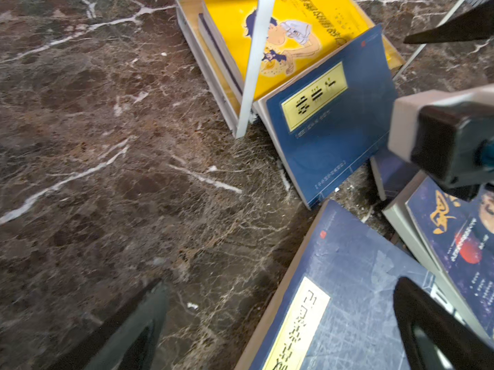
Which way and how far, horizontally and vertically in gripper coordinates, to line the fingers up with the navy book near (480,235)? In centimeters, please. right by 23.3 cm / down by 10.4 cm
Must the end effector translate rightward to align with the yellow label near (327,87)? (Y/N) Y
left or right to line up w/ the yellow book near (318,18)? right
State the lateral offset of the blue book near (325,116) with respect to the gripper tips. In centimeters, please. right by 5.5 cm
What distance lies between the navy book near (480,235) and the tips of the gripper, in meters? 0.288 m
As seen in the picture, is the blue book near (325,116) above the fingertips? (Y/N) Y
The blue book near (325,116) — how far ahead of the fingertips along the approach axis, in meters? 0.188 m
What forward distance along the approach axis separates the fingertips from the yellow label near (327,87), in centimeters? 19.6 cm
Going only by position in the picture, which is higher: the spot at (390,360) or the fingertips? the fingertips
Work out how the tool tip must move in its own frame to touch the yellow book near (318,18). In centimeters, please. right by 5.8 cm / up by 10.5 cm / forward by 29.3 cm
